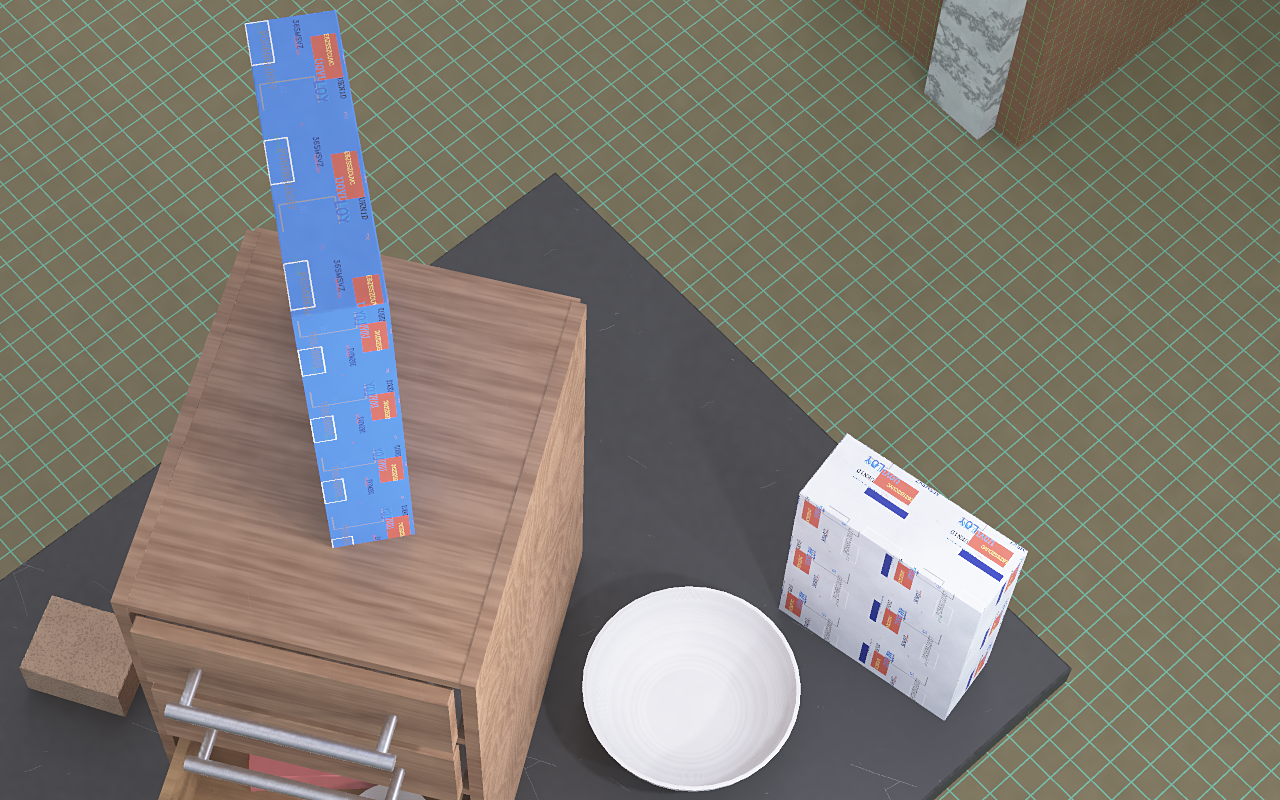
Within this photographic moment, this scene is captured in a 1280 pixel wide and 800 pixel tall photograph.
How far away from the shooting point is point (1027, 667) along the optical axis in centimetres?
209.3

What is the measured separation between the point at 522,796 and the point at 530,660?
158mm

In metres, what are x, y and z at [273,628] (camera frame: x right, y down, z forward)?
(-0.230, 0.143, 1.662)

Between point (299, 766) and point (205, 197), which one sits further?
point (205, 197)

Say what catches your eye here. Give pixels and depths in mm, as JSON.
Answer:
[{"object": "box", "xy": [332, 274], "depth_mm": 1442}]

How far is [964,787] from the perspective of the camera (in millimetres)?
2936

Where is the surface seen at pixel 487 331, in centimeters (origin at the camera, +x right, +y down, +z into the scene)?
(-10.2, -4.6, 176.7)

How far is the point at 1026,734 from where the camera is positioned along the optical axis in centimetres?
296.8

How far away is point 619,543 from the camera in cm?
213.4

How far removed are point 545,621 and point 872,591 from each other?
24.4 centimetres

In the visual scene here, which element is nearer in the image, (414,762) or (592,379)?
(414,762)

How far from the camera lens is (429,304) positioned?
1775 mm

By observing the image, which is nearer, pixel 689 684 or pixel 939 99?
pixel 689 684

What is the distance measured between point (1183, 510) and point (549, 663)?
1.26m

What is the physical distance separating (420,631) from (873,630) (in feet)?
1.58

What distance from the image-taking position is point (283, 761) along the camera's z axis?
5.975ft

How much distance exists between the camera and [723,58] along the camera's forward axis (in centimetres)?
339.2

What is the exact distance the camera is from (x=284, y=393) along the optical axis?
174.1 centimetres
